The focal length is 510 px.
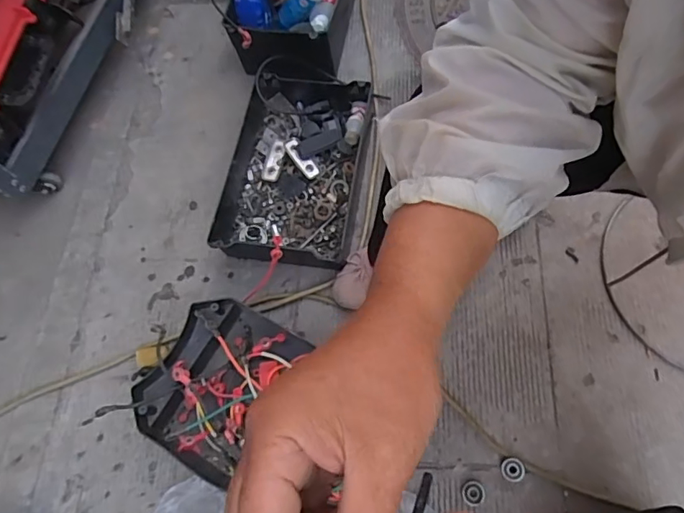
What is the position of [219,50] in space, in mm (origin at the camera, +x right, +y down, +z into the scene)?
(-241, -412, 993)

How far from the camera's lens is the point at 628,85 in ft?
0.818

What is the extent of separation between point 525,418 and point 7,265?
90.0 centimetres

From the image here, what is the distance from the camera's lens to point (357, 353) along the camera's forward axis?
218 millimetres

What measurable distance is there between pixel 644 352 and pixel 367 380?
2.304 ft

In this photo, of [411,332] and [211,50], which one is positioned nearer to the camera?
[411,332]

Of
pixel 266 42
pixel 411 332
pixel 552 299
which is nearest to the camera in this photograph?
pixel 411 332

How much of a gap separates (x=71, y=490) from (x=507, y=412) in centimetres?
64.5

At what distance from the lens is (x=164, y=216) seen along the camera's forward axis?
3.017ft

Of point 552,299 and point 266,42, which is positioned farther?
point 266,42

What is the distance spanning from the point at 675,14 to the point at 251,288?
0.726 meters

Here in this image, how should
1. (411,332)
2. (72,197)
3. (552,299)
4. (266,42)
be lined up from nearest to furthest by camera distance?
(411,332) → (552,299) → (266,42) → (72,197)

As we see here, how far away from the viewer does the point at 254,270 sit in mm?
861

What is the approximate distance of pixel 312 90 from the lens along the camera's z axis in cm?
88.3

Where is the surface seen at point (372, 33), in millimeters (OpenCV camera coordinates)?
(63, -441, 964)

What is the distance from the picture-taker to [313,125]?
0.892 meters

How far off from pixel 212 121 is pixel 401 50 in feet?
1.290

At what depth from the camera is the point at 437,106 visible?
0.957 feet

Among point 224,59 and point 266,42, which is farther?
point 224,59

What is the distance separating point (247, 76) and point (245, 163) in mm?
193

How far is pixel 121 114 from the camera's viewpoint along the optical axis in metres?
0.997

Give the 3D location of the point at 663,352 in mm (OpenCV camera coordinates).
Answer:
(486, 143, 743)

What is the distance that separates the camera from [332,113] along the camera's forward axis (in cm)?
88.8
